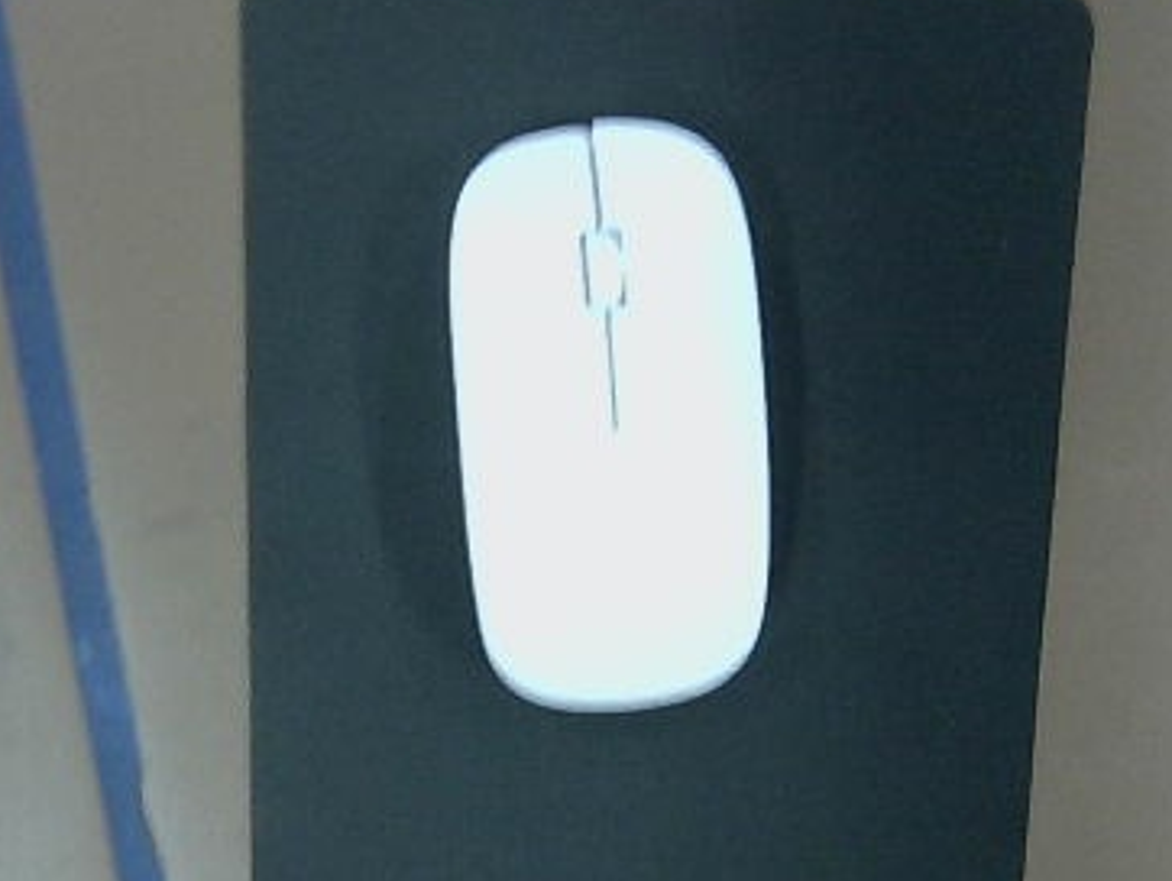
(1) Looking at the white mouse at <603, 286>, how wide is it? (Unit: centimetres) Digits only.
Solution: 6.2
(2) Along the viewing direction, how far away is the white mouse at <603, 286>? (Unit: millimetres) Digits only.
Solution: 295
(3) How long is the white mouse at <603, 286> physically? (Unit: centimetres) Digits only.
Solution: 11.7
